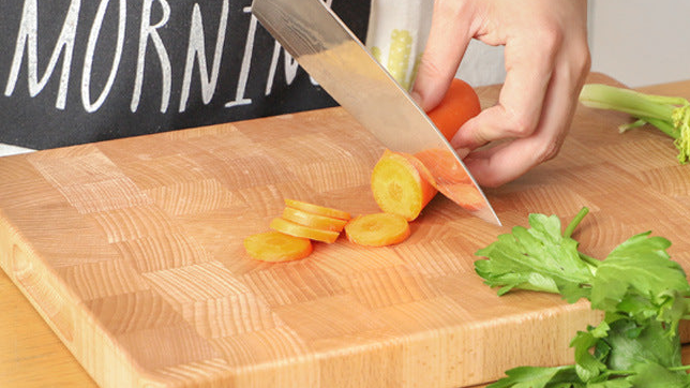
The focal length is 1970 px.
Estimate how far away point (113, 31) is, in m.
1.118
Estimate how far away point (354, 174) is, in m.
1.064
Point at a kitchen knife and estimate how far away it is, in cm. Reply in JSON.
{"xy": [353, 74], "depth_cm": 100.7}
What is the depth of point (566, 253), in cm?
90.8
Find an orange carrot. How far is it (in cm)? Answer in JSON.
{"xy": [418, 170], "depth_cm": 99.7}
